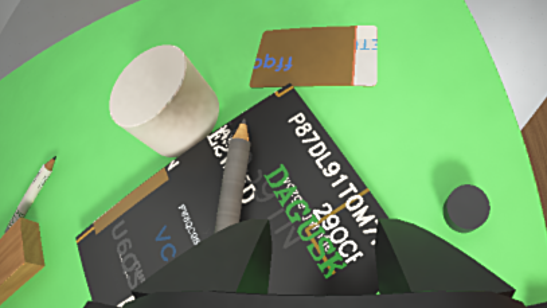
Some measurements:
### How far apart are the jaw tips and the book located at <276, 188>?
Roughly 3.2 in.

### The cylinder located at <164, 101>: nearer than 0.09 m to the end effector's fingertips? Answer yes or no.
No.

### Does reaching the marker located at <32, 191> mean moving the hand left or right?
Left.

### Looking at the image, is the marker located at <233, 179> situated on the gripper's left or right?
Left.

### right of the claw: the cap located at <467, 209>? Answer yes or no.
Yes.

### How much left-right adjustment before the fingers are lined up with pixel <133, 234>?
Left 4.7 in.

